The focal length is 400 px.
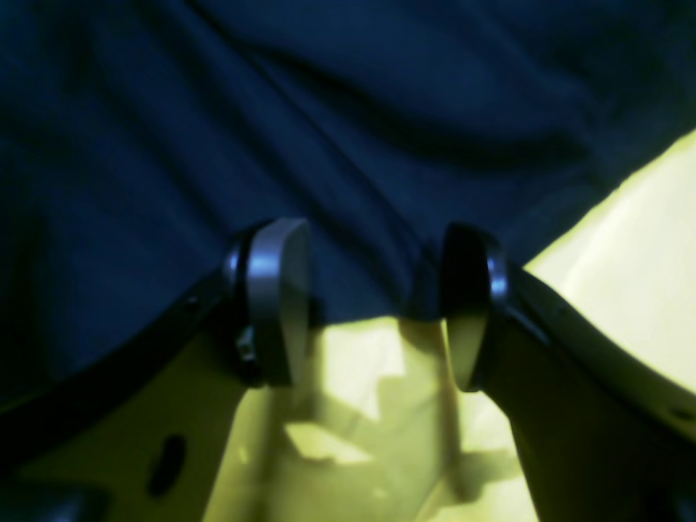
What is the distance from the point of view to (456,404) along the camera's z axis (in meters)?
0.147

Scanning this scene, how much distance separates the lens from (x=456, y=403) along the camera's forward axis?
0.482 ft

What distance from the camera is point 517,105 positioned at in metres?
0.154

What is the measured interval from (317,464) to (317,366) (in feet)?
0.110

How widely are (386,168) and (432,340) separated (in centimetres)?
6.5

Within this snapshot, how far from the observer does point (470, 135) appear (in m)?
0.148

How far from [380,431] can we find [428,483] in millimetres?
30

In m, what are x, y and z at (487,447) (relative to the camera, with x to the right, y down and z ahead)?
(0.054, 0.072, 0.150)

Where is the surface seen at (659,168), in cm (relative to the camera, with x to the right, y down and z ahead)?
(14.5, -4.3, 17.6)

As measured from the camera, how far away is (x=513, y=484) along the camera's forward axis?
0.153 m

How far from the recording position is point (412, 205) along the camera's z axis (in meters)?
0.142

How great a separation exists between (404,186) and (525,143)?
54mm

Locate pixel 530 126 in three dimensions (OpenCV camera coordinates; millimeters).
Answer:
(73, -53, 154)

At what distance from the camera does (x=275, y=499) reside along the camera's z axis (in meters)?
0.136

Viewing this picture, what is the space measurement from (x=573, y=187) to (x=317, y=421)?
140 mm

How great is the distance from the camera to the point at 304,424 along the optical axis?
0.451 feet

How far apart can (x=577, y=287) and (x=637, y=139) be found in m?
0.075

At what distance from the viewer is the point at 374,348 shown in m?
0.141
